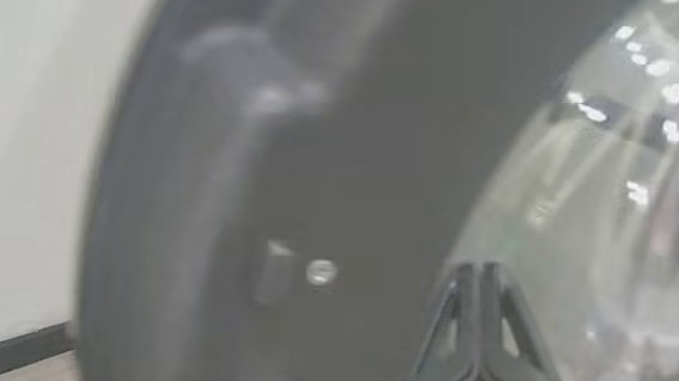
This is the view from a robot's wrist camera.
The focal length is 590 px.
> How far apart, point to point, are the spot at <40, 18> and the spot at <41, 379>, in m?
0.466 metres.
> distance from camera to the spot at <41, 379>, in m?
0.876 metres.
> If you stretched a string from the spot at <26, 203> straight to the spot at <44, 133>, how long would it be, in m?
0.092 metres.
